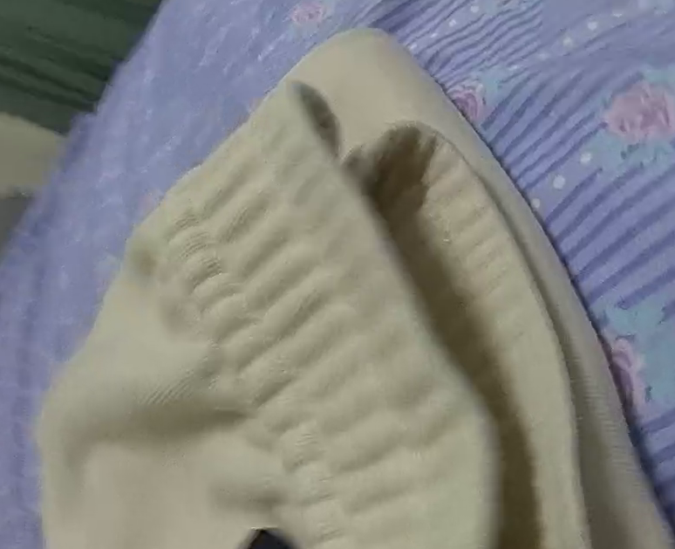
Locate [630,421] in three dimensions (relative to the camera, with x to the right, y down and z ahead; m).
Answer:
(0.055, 0.027, 0.088)

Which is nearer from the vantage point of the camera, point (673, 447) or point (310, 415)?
point (673, 447)

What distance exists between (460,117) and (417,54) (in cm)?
6.0

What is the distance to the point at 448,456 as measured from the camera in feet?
0.29

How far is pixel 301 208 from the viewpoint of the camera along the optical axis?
0.12m

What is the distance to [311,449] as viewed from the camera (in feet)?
0.35

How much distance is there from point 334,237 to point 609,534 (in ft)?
0.26

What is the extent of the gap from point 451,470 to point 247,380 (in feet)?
0.17

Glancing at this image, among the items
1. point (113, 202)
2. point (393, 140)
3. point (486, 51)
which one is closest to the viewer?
point (393, 140)

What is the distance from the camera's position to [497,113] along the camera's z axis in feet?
0.47

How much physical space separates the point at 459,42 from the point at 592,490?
14.7cm

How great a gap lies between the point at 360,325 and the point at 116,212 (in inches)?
15.75

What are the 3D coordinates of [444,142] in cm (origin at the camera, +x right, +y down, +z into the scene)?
(2.4, -3.2, 12.4)

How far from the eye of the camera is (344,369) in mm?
104

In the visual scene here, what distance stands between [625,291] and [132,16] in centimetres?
224.7

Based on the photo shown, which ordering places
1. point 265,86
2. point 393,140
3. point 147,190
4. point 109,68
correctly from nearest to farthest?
1. point 393,140
2. point 265,86
3. point 147,190
4. point 109,68

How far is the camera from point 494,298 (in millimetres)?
106

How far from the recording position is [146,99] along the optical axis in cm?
51.1

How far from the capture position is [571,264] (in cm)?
11.0

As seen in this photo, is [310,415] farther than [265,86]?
No

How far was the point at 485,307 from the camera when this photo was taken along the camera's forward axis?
10.6 centimetres

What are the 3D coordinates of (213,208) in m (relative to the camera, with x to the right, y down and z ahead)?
(-0.031, -0.017, 0.131)

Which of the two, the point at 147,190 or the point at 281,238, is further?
the point at 147,190
